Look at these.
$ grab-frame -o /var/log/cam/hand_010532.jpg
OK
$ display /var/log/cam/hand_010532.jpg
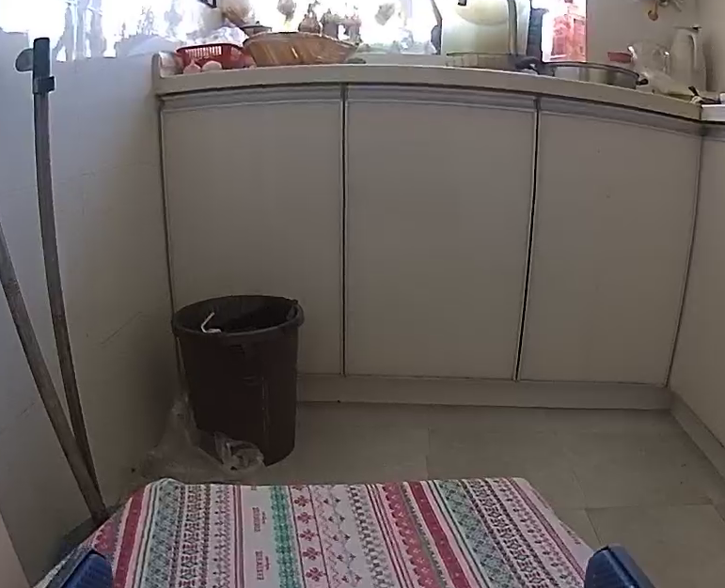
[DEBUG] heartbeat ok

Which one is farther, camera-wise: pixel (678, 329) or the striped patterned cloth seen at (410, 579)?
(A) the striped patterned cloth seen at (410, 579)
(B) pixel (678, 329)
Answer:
B
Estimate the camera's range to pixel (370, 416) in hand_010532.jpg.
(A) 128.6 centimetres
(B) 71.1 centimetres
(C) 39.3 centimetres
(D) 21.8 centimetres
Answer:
A
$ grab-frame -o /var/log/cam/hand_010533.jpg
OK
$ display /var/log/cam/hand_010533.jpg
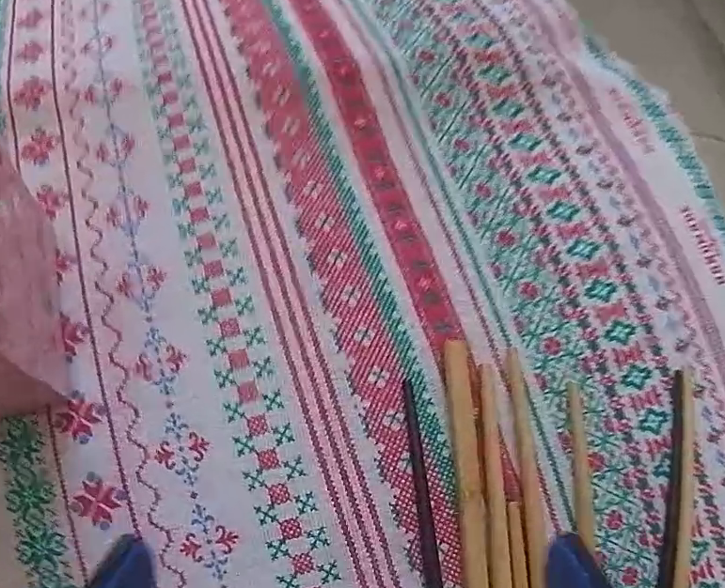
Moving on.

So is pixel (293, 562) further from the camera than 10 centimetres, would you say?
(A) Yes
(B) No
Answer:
A
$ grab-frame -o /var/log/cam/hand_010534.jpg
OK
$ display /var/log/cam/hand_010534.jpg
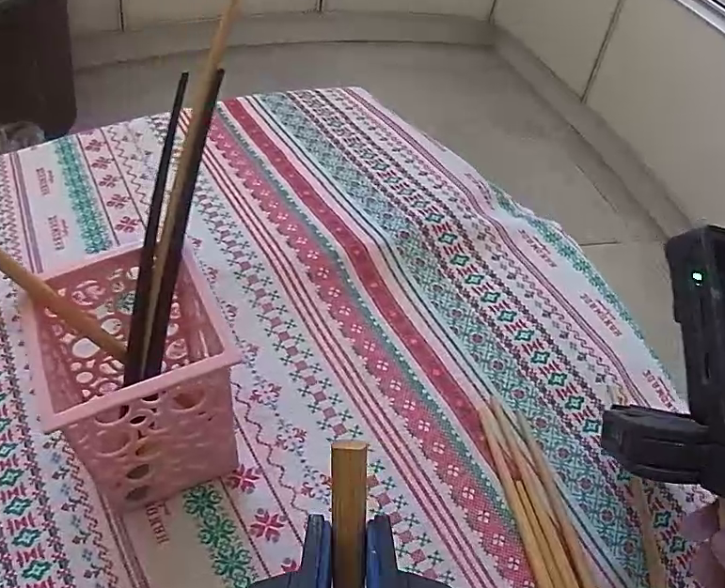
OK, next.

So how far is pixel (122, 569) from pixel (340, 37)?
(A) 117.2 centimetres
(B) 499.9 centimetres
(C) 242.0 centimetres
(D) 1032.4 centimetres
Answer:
A
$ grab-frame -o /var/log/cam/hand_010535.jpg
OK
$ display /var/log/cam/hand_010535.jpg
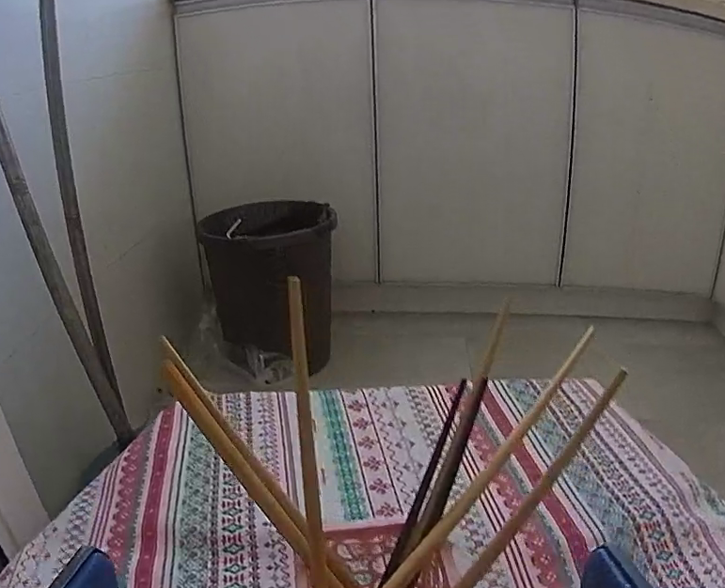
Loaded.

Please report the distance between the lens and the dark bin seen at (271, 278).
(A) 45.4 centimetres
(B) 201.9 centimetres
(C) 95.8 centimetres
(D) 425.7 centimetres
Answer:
C
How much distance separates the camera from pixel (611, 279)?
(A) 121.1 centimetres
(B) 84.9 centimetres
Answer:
A
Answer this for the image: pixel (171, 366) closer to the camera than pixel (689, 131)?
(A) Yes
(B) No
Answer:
A
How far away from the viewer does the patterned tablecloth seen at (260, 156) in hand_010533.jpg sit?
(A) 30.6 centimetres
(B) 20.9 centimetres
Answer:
B
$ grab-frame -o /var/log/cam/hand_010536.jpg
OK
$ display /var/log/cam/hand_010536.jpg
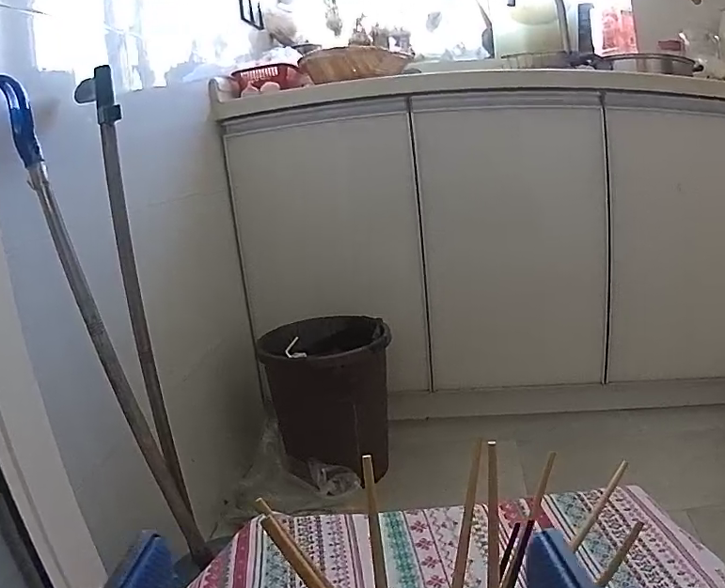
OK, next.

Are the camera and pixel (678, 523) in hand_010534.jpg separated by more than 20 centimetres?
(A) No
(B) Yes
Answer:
B
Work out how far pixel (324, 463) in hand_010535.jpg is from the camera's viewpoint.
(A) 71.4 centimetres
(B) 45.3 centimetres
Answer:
B
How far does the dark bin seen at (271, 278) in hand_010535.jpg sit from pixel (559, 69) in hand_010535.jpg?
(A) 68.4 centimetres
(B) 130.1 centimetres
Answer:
A
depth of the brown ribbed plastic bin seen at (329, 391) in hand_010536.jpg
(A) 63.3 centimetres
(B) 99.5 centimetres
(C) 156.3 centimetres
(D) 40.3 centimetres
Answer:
B
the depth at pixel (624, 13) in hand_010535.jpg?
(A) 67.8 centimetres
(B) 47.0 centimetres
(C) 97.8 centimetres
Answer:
C
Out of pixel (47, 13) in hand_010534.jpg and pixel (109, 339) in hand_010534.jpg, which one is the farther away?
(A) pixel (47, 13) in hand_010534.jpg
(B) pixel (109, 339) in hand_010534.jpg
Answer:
A
